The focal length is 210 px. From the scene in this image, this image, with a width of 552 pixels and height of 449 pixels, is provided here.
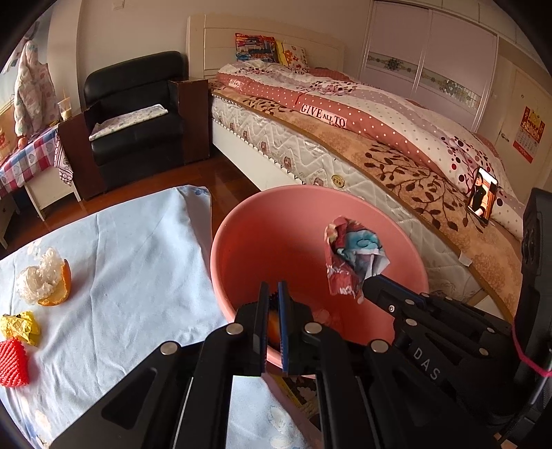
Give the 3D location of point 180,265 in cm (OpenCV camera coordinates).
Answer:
(-9.8, 3.2, 20.4)

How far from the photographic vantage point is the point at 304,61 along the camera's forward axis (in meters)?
1.511

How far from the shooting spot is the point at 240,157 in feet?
3.303

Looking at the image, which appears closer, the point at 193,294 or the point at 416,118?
the point at 193,294

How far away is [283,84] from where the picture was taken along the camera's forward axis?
0.741m

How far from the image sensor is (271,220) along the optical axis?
271mm

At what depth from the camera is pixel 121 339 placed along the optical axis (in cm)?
14.3

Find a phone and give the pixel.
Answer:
[481,198]

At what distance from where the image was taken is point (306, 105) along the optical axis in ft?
1.967

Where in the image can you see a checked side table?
[24, 162]

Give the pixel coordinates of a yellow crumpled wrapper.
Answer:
(20, 326)

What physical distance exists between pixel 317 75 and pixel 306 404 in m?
1.948

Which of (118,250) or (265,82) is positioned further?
(265,82)

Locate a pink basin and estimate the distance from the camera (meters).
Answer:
(262,221), 0.258 meters

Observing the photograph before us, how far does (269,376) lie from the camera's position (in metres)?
0.141

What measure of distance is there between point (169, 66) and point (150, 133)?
71.8 centimetres

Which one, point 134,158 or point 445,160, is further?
point 134,158

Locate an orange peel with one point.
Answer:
[274, 327]

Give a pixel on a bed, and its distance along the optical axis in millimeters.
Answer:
(379, 145), 486 millimeters

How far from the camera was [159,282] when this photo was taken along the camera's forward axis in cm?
19.1

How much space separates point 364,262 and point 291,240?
0.161 m

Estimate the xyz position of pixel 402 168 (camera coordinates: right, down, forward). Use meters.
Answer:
(0.301, -0.157, 0.420)

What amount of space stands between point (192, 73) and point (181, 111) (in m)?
0.652
